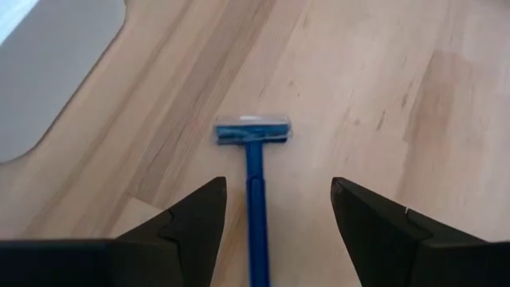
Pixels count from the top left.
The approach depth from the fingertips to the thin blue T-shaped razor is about 4 cm.
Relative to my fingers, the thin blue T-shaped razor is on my left.
